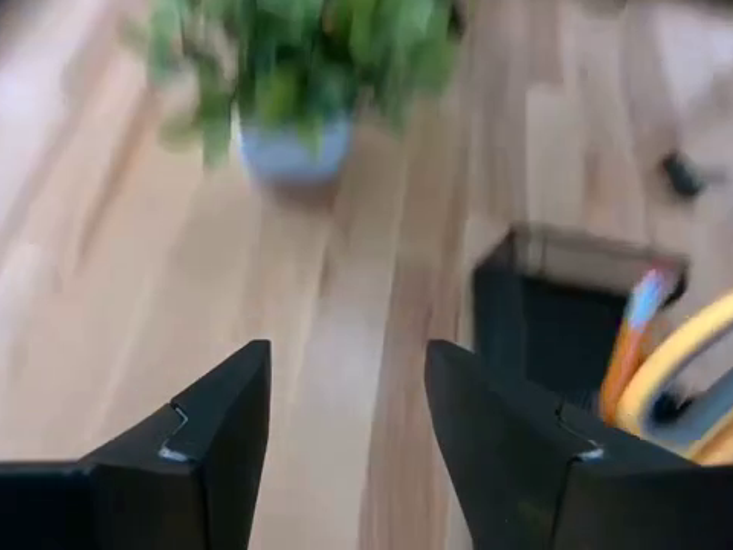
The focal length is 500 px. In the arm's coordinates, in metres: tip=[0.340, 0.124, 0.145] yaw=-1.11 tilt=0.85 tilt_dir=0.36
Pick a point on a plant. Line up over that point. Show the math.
Plant: at (298, 61)
Spot straight below the gripper: (299, 467)
Gap right in the image ≈ -0.011 m
Gap up in the image ≈ 0.160 m
Image right, in the arm's axes = (cos(yaw), sin(yaw)) = (cos(-1.11), sin(-1.11)) = (0.445, -0.896)
Image up, in the arm's axes = (-sin(yaw), cos(yaw)) = (0.896, 0.445)
Move = gap right × image right + gap up × image up = -0.011 × (0.445, -0.896) + 0.160 × (0.896, 0.445) = (0.138, 0.081) m
Target = tip + move = (0.340, 0.124) + (0.138, 0.081) = (0.478, 0.205) m
Length of the move = √(0.138² + 0.081²) = 0.160 m
Lined up to begin with (within 0.02 m)? 0.160 ≥ 0.02, so no
